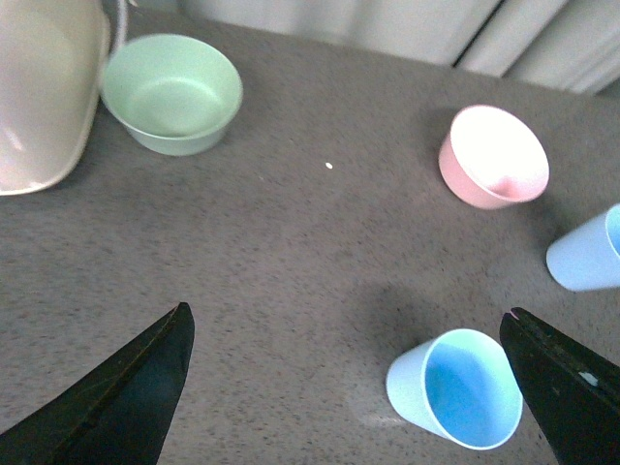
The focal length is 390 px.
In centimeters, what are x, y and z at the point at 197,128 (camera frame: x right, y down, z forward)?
(-11.0, -10.8, 37.8)

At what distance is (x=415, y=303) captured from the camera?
36.4 cm

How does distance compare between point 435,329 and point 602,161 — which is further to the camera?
point 602,161

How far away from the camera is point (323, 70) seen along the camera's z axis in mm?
459

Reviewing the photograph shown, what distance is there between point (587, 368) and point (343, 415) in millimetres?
264

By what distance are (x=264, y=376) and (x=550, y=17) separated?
20.39 inches

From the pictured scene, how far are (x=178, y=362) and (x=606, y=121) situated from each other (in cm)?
67.3

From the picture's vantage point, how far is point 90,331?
28.9 centimetres

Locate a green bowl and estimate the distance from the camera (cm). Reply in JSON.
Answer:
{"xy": [171, 93], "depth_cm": 38.3}

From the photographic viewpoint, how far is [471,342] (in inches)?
10.89

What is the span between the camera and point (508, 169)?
17.26 inches

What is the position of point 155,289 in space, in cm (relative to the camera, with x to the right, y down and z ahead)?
(-12.5, 4.2, 31.3)

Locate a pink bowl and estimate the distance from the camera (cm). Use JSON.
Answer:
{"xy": [493, 157], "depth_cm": 44.4}

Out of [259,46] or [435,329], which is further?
[259,46]

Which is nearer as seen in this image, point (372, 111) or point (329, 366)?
point (329, 366)

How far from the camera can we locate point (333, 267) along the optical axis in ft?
1.18

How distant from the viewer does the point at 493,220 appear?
426 mm

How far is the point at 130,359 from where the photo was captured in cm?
7.6

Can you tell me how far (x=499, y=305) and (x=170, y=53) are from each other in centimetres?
40.5
